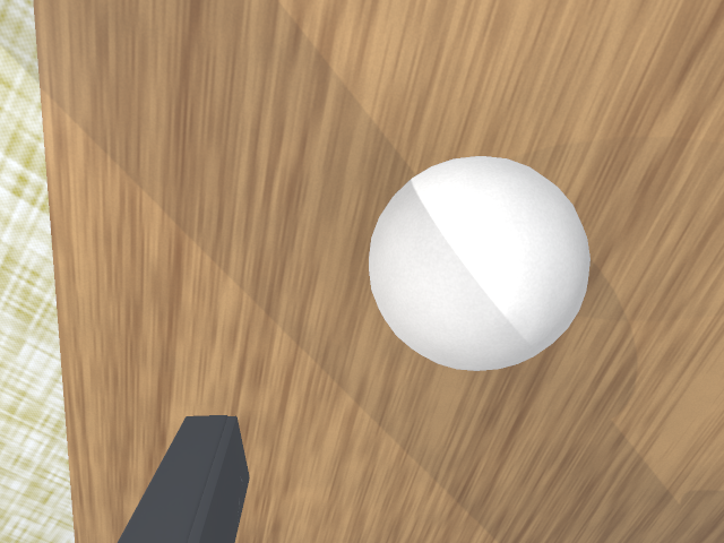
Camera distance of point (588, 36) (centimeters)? Roughly 15cm.
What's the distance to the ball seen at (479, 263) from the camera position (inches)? Roughly 5in.
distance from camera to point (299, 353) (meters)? Roughly 0.21m.
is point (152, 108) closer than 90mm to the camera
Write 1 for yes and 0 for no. 0
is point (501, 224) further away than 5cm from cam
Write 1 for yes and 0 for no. 1
